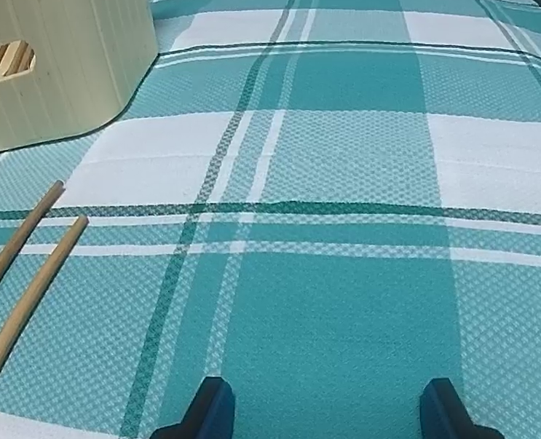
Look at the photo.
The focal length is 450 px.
[request] Hey, which is nearer the camera, the spot at pixel [451, 41] or the tablecloth seen at [346, 216]?
A) the spot at pixel [451, 41] B) the tablecloth seen at [346, 216]
[reply] B) the tablecloth seen at [346, 216]
[request] For this image, determine the depth of the spot at pixel [175, 51].
A) 31.2 centimeters B) 45.1 centimeters C) 65.2 centimeters
[reply] A) 31.2 centimeters
[request] In this picture, how far from the camera is the spot at pixel [151, 269]?
A) 9.2 centimeters B) 28.0 centimeters C) 16.1 centimeters D) 5.3 centimeters
[reply] C) 16.1 centimeters
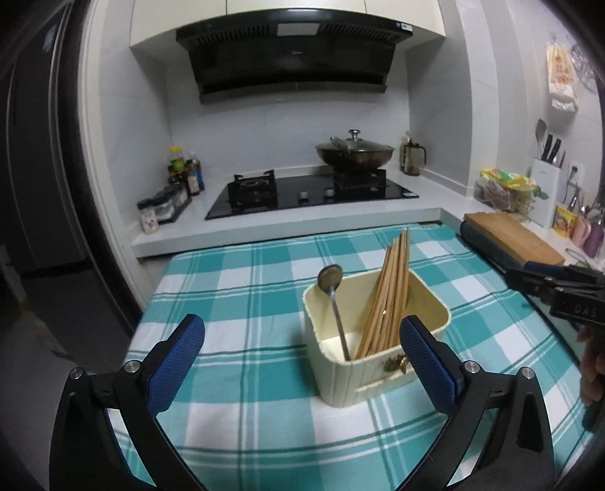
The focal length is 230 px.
[request] Hey, which is nearer the camera, the cream rectangular utensil holder seen at [382, 372] or the lidded wok seen at [354, 153]?
A) the cream rectangular utensil holder B) the lidded wok
[reply] A) the cream rectangular utensil holder
[request] For this image, determine the depth of the gas hob seen at [314, 193].
A) 233.0 centimeters B) 116.9 centimeters C) 82.8 centimeters D) 165.0 centimeters
[reply] C) 82.8 centimeters
[request] In this picture, how far from the camera is the spot at pixel [366, 198]?
A) 75.4 centimeters B) 44.0 centimeters
[reply] A) 75.4 centimeters
